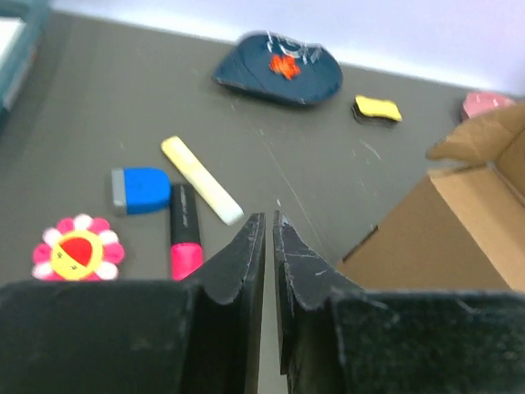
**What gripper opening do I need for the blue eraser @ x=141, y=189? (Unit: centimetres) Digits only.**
5.3

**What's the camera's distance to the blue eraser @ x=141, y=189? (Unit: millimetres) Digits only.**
338

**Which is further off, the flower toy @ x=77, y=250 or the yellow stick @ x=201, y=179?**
yellow stick

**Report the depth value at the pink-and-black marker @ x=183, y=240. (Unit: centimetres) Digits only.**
32.3

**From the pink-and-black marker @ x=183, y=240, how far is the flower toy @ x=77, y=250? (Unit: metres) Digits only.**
0.087

